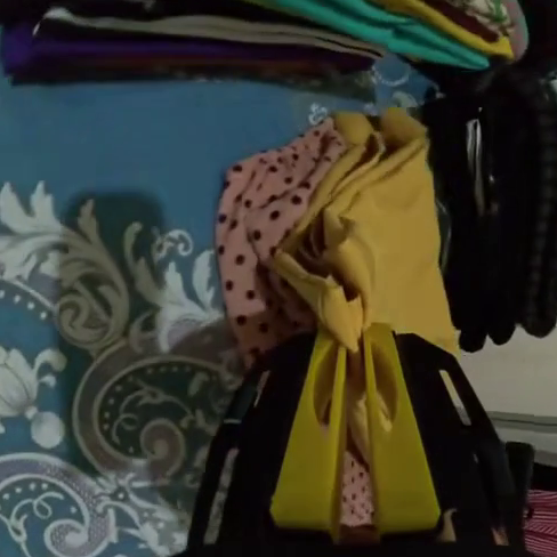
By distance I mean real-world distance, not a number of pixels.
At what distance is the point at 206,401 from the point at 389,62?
31.00 inches

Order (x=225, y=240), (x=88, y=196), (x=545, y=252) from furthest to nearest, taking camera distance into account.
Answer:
(x=545, y=252) > (x=225, y=240) > (x=88, y=196)

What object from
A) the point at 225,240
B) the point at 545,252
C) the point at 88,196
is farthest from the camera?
the point at 545,252

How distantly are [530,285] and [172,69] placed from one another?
80.0 centimetres

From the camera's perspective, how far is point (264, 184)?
0.346 metres

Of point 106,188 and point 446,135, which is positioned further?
point 446,135

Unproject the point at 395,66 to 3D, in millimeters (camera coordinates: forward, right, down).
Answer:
(664, 249, -529)

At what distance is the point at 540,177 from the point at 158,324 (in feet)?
2.449

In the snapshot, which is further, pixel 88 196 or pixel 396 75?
pixel 396 75

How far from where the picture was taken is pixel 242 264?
1.063 feet

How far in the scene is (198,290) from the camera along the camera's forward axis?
31.8cm

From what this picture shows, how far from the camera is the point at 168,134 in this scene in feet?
1.005

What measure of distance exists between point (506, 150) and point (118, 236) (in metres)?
0.728

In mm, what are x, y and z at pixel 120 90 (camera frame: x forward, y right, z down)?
(273, -160, -183)

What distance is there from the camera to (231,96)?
1.178 ft

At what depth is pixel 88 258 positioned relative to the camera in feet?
0.823

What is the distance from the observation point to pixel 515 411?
1566 millimetres

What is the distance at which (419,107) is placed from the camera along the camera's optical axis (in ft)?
2.255

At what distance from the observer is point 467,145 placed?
0.593 m

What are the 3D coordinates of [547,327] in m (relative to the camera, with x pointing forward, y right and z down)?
(0.604, 0.666, 0.100)

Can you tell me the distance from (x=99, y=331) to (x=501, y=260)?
2.512ft

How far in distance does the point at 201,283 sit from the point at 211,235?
0.050 metres

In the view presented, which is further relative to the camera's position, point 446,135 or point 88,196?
point 446,135
